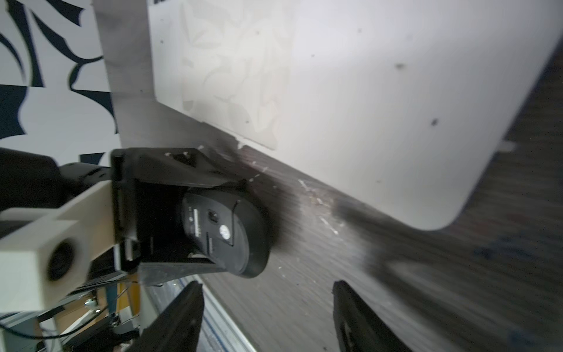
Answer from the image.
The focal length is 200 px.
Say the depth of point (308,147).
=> Looks like 4.2 inches.
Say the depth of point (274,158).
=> Looks like 5.0 inches.
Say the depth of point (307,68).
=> Looks like 3.8 inches.
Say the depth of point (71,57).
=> Looks like 20.3 inches.
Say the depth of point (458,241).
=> Looks like 2.8 inches.
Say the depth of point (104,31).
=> Looks like 17.1 inches.
